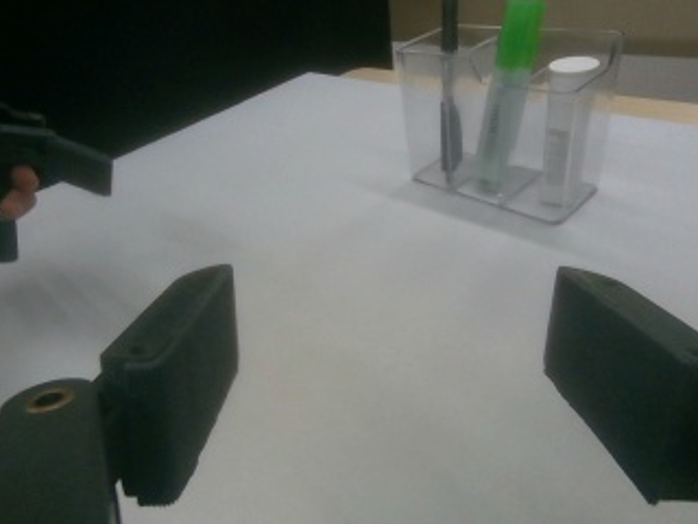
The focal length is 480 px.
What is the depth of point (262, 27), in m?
1.271
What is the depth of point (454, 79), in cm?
30.0
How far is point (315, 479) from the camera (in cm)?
19.7
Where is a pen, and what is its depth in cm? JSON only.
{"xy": [518, 42], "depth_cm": 30.1}
